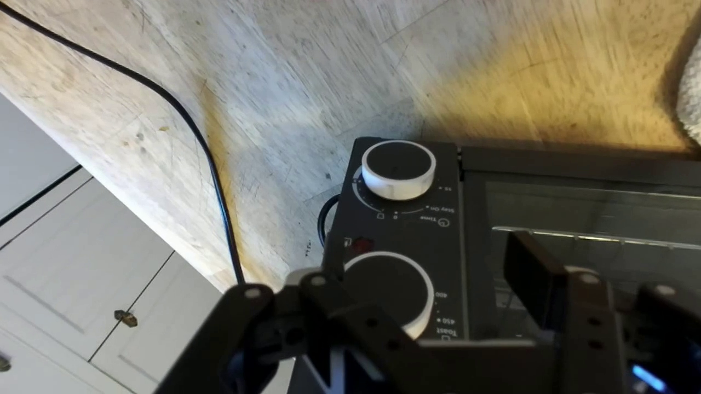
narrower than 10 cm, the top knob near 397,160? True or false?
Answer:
True.
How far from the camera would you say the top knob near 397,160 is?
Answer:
Around 23.0 cm.
